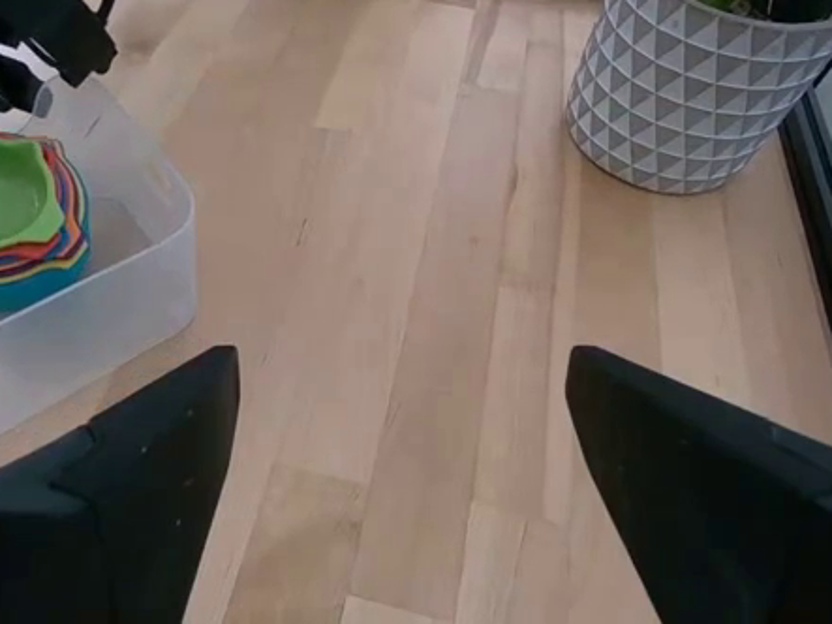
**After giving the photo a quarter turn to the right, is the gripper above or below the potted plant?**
above

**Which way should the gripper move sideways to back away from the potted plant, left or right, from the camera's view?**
left

